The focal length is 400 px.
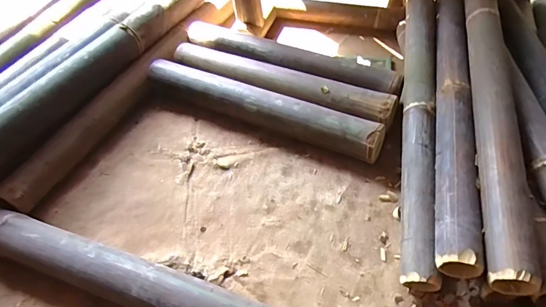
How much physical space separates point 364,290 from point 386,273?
45 millimetres

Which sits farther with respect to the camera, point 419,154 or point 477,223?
point 419,154

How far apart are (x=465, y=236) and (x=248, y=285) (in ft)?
1.08

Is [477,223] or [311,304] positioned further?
[311,304]

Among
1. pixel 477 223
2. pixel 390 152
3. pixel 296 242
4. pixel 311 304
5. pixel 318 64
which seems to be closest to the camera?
pixel 477 223

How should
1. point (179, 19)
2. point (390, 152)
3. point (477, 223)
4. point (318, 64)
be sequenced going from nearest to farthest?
point (477, 223) → point (390, 152) → point (318, 64) → point (179, 19)

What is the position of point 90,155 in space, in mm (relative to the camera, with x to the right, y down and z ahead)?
(-354, 3, 803)

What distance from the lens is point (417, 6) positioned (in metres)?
0.84

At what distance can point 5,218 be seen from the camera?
0.67m

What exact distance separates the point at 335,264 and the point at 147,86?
1.841 ft

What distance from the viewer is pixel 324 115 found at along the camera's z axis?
2.438ft

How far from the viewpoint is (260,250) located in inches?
26.36

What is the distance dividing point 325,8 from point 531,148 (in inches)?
24.93

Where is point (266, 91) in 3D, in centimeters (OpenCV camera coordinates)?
(-1.2, -12.8, 82.3)

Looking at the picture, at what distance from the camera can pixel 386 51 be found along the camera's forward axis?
3.133 ft

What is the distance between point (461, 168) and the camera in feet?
1.92

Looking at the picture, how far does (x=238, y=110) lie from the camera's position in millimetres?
827

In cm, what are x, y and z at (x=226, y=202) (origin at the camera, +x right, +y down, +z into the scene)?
(-8.4, 8.9, 73.5)

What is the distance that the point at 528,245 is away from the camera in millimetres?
487

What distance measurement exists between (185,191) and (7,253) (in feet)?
0.93

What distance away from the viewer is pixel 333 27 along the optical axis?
1.04m

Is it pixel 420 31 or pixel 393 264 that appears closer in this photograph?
pixel 393 264

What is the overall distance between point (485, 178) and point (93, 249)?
1.957ft
